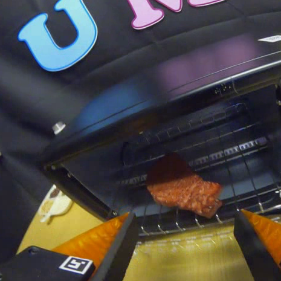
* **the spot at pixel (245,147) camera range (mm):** 240
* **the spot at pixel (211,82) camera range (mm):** 117
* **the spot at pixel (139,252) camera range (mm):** 248
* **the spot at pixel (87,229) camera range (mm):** 351
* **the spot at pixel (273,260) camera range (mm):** 60
